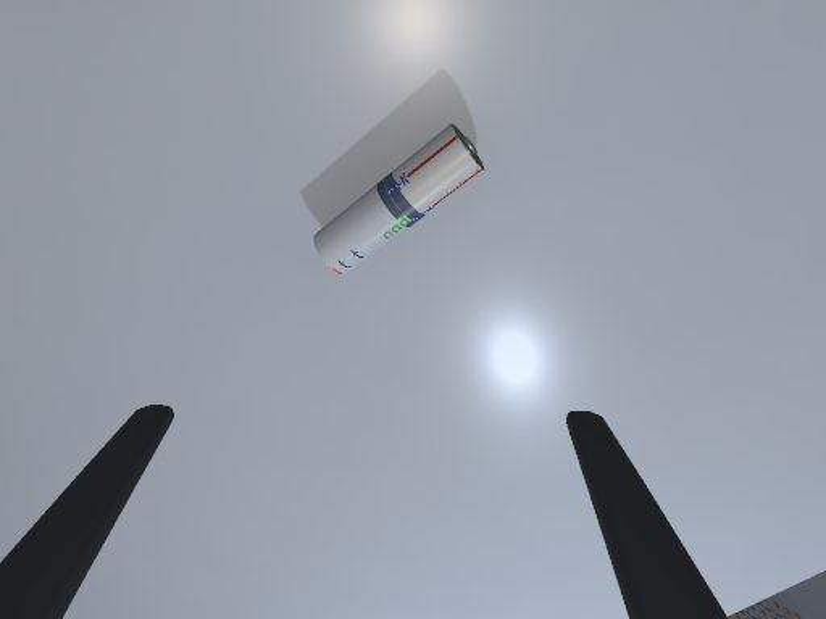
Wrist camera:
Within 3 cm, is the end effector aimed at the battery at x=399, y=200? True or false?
true
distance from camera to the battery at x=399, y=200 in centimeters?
19.1
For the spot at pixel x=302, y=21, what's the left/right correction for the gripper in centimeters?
3.0 left
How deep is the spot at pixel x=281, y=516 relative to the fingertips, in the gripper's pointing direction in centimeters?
12.6
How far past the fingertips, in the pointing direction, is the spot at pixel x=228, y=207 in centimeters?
12.2
